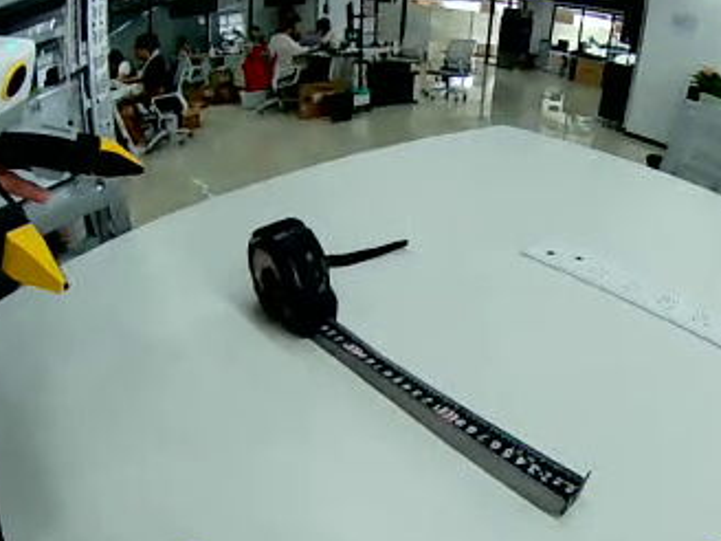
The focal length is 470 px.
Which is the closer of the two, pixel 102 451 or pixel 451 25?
pixel 102 451

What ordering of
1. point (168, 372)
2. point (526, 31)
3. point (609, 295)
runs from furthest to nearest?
point (526, 31), point (609, 295), point (168, 372)

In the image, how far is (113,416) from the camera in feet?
1.050

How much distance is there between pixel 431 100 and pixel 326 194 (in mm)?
5240

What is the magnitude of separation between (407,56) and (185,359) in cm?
578.2

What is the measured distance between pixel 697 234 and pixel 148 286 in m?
0.754

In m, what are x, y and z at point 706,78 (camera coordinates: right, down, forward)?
(2.435, -1.584, 2.548)

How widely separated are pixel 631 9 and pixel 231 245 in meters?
6.261

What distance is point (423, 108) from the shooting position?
16.686 ft

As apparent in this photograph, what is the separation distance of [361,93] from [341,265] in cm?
478.5

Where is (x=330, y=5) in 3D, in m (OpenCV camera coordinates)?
(-0.571, -3.505, 5.455)

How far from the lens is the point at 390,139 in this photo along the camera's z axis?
3.882 m

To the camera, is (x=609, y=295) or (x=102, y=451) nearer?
(x=102, y=451)

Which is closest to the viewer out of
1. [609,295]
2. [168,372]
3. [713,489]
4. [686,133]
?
[713,489]

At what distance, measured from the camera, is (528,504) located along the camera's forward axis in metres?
0.234

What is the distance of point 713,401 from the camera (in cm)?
28.5

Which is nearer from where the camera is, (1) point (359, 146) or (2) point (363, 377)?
(2) point (363, 377)

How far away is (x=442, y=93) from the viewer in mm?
5391

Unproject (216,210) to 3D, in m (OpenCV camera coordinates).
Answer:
(-0.216, -0.093, 0.667)

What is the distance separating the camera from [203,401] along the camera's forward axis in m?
0.331

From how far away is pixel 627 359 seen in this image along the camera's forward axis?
33.9cm

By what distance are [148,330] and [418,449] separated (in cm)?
28.7

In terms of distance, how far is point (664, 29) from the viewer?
12.892 ft
